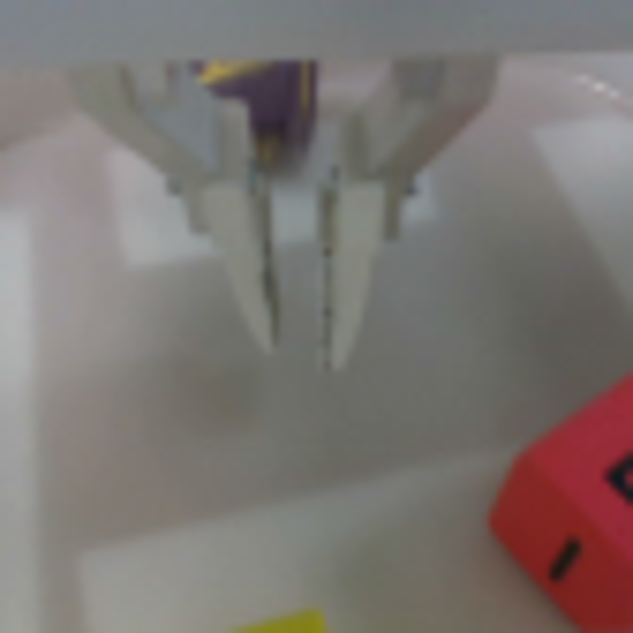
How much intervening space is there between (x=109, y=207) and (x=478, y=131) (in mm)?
117

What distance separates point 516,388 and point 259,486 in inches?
2.68

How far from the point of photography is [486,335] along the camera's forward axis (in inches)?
8.20

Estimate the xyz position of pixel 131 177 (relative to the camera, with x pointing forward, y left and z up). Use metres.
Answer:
(0.240, 0.058, 0.043)

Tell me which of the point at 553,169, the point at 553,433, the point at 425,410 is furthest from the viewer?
the point at 553,169

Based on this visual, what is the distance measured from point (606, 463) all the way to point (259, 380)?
0.283 feet

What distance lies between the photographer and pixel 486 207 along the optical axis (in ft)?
0.768

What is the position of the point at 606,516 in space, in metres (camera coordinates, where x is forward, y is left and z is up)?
(0.143, -0.051, -0.036)

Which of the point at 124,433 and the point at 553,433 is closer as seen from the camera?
the point at 553,433

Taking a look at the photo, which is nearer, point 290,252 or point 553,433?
point 553,433

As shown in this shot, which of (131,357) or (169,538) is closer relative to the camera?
(169,538)

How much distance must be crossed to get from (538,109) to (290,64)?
96 mm

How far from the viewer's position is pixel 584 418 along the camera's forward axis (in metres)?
0.155

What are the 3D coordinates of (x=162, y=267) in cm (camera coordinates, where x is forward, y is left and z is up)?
(22.1, 4.5, 1.4)

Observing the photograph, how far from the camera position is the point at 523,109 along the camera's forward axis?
0.850 ft

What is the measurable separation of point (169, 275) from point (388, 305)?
0.061m

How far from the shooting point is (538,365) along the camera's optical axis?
203mm

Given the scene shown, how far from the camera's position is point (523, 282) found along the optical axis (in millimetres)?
218

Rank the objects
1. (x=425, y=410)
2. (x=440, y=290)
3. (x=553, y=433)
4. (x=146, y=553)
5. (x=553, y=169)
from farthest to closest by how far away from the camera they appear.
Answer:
(x=553, y=169) → (x=440, y=290) → (x=425, y=410) → (x=146, y=553) → (x=553, y=433)

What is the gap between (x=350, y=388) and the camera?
0.199m

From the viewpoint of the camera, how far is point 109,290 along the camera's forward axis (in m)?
0.216

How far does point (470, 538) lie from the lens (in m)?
0.177

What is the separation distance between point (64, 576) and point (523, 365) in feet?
0.391
